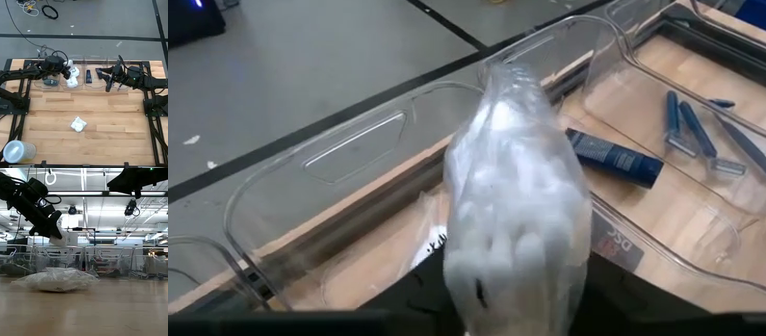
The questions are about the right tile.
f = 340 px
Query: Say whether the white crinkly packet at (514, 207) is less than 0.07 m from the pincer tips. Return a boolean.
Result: True
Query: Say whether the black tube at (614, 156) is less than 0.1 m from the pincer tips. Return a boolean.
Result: False
